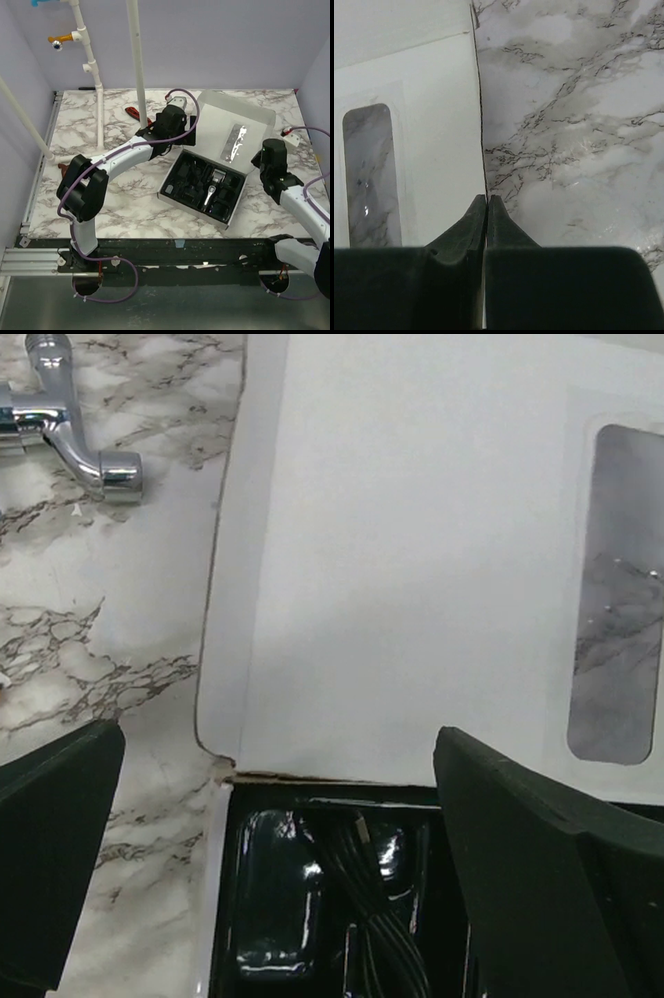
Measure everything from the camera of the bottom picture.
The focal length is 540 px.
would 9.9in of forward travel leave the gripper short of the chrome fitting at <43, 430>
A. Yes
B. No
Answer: B
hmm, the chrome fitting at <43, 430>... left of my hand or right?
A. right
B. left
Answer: B
